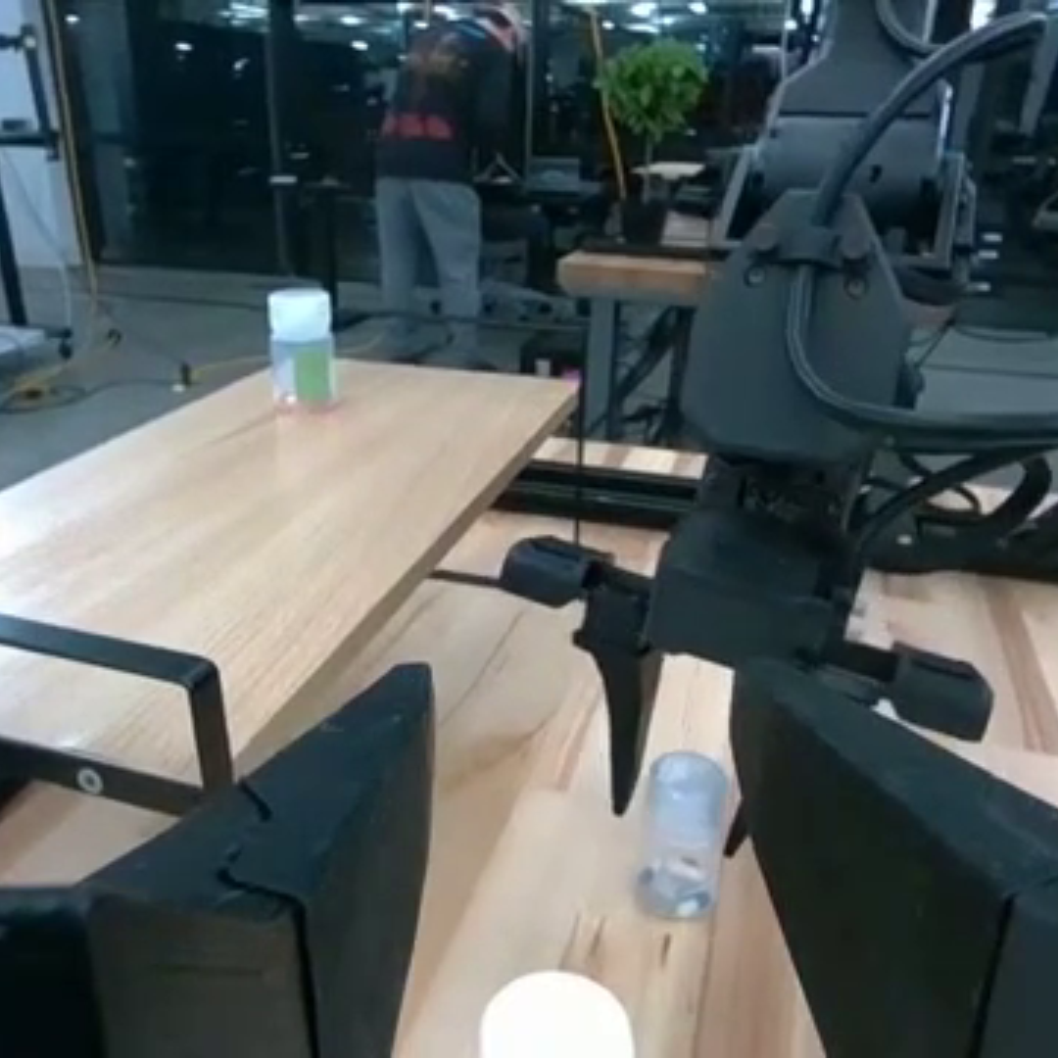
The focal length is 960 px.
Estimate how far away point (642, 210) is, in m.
2.145
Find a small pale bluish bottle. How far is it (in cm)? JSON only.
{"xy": [298, 307], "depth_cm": 50.2}
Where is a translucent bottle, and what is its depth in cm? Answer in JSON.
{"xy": [677, 877], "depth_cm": 38.4}
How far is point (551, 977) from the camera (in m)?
0.259
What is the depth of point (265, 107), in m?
4.328
